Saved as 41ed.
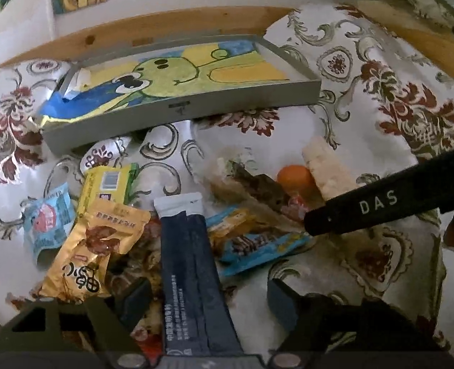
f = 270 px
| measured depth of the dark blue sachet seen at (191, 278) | 16 centimetres |
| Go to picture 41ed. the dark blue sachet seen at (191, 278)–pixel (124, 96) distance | 30 centimetres |
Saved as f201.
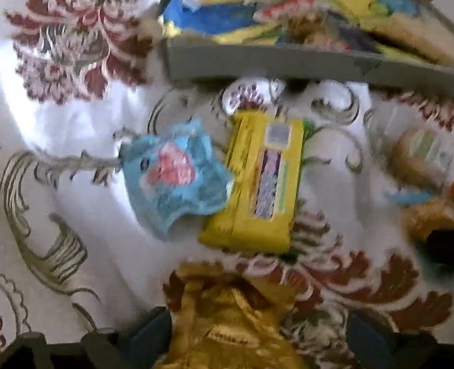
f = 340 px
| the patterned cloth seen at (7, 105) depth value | 20 centimetres |
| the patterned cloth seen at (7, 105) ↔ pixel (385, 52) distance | 33 centimetres |
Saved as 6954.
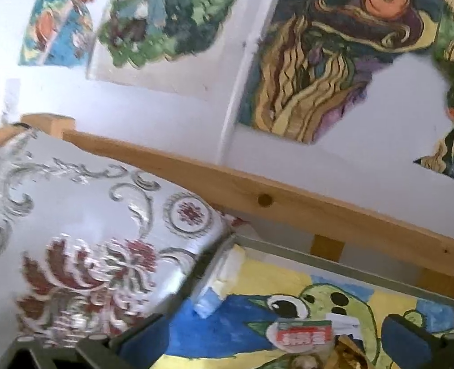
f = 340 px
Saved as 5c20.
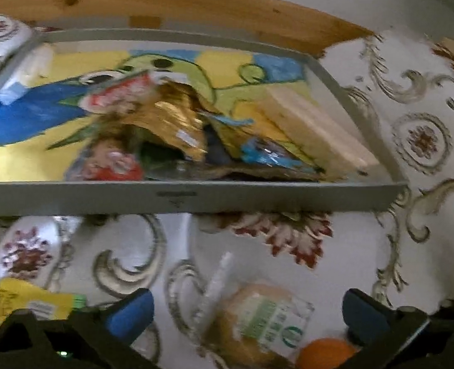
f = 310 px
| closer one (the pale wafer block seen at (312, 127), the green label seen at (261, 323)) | the green label |
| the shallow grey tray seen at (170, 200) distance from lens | 19 centimetres |
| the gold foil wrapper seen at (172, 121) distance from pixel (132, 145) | 3 centimetres |
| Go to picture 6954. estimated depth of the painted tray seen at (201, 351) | 30 centimetres |
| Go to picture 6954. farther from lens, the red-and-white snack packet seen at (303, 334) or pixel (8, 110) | pixel (8, 110) |
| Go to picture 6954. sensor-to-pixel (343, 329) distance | 33 centimetres |
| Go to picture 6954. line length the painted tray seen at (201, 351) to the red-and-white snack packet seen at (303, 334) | 11 centimetres |
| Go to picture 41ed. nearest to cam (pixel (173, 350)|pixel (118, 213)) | pixel (173, 350) |
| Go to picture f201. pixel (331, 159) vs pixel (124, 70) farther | pixel (124, 70) |
